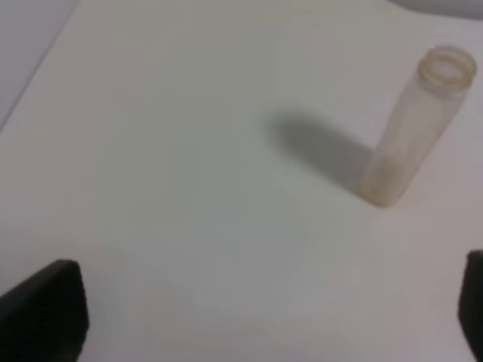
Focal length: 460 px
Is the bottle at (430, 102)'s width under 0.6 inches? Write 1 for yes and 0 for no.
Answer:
0
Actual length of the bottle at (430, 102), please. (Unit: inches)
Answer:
5.3 inches
